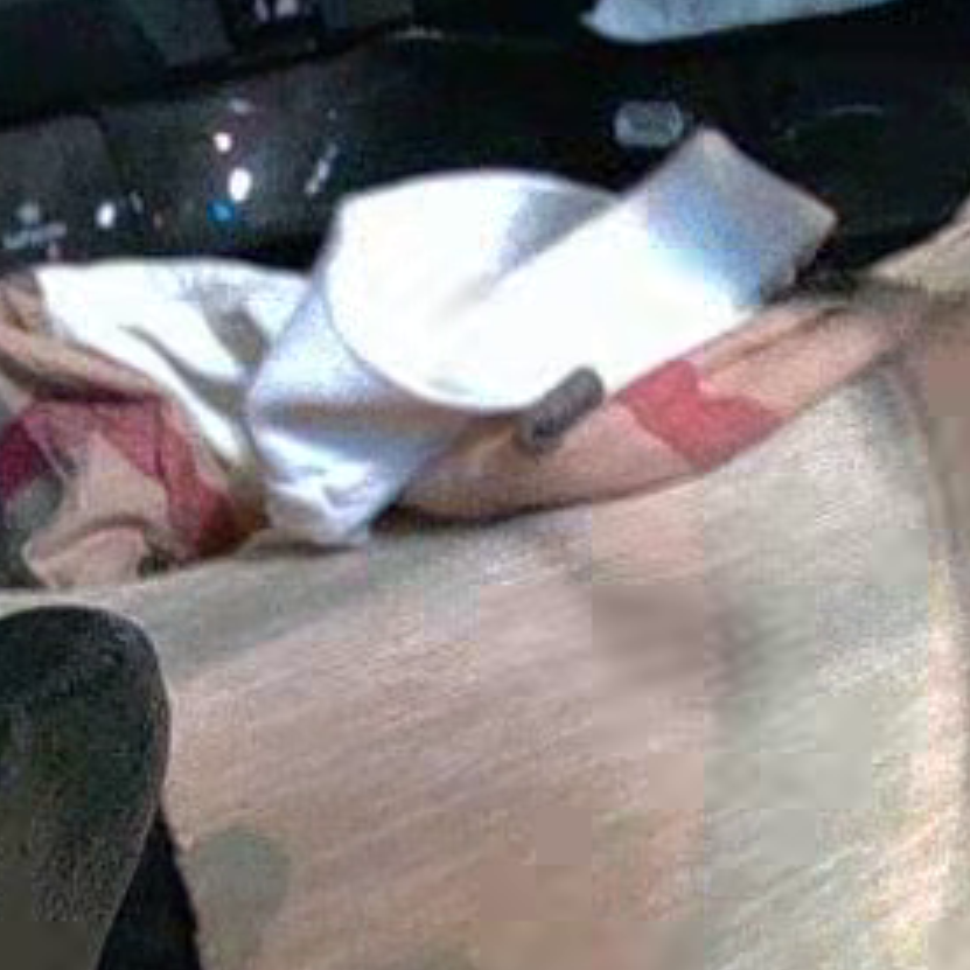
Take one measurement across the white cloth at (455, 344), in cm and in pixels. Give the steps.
True size ≈ 13.7 cm
Edges: (179, 409), (800, 265)
Size in the image = √((800 - 179)² + (409 - 265)²) = 637 px
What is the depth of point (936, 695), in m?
0.303
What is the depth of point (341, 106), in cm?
66.4
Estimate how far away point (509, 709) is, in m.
0.225
